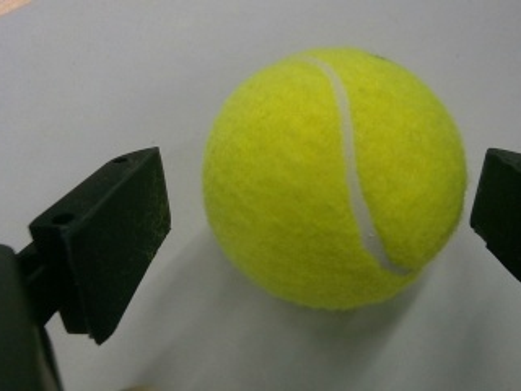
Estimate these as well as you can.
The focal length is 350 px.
(1) The yellow-green tennis ball — how wide is it in reality? Answer in centimeters. Roughly is fine.
Solution: 6
(2) Give the depth of the yellow-green tennis ball relative to the camera. Answer in centimeters. Roughly is fine.
Solution: 6
